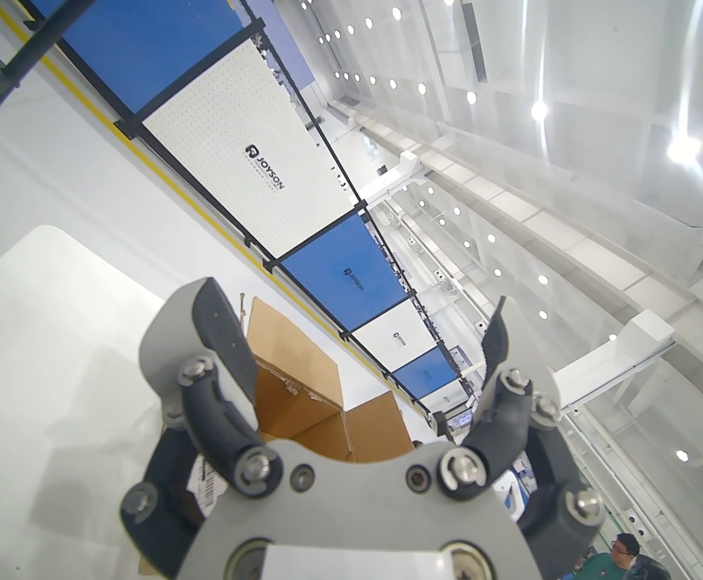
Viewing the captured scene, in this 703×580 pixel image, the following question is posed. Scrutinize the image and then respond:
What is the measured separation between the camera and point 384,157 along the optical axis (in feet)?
35.544

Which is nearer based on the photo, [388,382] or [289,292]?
[289,292]

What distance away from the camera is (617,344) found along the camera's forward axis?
6.464 metres

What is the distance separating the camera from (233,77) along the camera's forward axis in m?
1.809

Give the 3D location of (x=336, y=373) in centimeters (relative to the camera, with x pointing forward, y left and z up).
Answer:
(67.7, 3.6, -20.6)

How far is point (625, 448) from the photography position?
24.244ft

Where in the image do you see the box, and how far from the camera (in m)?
[296,378], 0.508 m

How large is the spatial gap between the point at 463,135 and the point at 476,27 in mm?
3048

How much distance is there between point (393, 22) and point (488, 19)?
3.596 m

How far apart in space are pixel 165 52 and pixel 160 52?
0.103ft

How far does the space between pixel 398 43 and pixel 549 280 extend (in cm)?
938.8

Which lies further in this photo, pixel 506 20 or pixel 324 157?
pixel 506 20

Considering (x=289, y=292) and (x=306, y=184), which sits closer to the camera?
(x=306, y=184)

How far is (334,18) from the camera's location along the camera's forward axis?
9.787 m

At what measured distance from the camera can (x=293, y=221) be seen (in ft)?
8.411

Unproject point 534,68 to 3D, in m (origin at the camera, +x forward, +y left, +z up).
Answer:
(6.174, -4.518, 5.526)

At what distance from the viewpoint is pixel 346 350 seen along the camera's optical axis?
3.600 meters

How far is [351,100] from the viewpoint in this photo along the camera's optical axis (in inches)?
456.55
